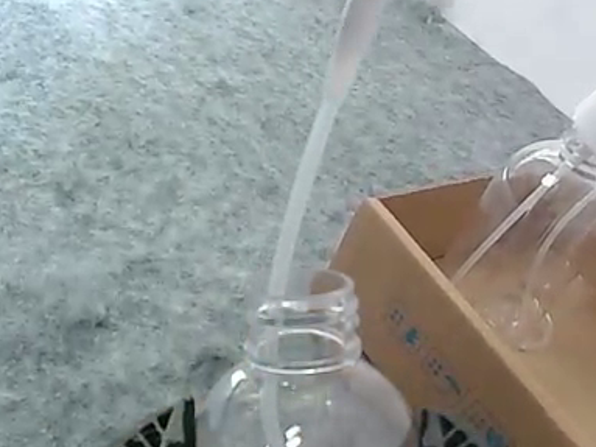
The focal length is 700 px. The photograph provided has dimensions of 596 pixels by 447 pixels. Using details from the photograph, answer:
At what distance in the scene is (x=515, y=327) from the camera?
0.292 metres

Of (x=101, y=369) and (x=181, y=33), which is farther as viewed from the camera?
(x=181, y=33)

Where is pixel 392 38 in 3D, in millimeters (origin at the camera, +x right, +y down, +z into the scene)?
(63, -122, 478)

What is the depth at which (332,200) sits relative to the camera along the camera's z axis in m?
0.323

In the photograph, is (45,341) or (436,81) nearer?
(45,341)

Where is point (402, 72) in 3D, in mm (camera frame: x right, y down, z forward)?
(64, -93, 443)

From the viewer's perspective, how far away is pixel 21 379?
212 millimetres

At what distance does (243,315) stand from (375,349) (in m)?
0.050

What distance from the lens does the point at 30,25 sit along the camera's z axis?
13.53 inches

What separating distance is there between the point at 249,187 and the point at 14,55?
0.122 meters

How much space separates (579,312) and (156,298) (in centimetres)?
19.4

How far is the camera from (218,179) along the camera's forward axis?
0.308m

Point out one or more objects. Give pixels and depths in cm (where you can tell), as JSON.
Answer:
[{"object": "clear open bottle", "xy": [305, 439]}, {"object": "cardboard box", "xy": [515, 407], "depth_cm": 20.6}]

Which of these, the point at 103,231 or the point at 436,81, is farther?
the point at 436,81

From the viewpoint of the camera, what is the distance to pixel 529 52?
525 millimetres

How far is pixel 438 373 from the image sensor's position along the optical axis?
9.02 inches

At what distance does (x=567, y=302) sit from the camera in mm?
322

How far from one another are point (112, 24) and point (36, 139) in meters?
0.102
